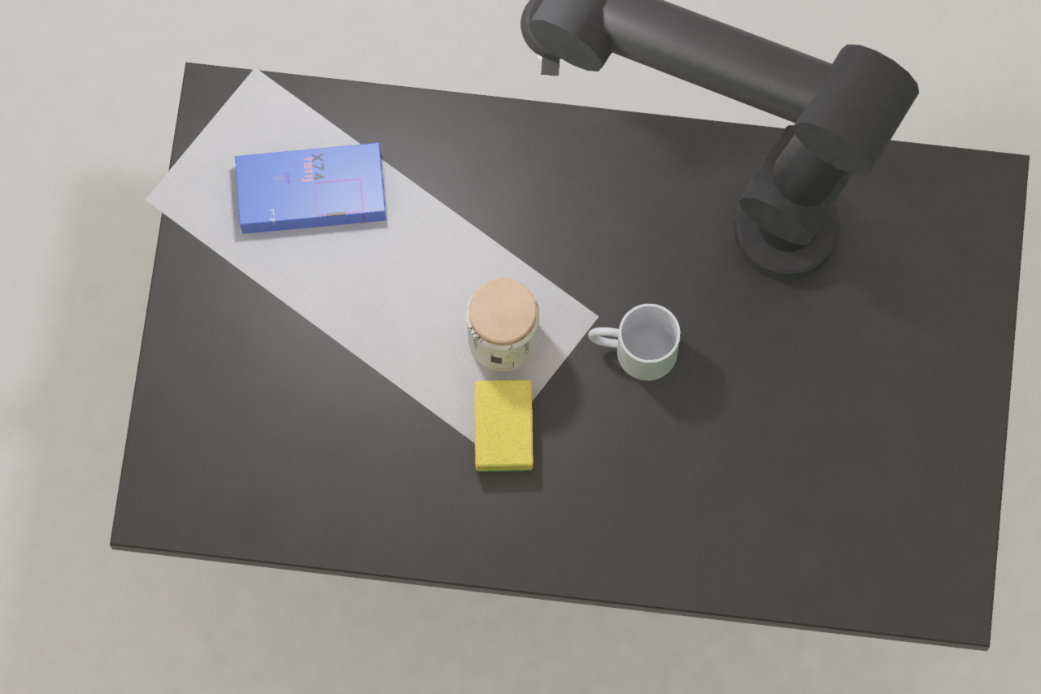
est. distance the jar located at x=503, y=324 to the box located at x=310, y=188 (m): 0.32
est. distance the mug located at x=643, y=341 to the spot at x=682, y=3 (m): 0.95
est. distance the sponge located at x=503, y=426 to the spot at x=532, y=466 (m): 0.06
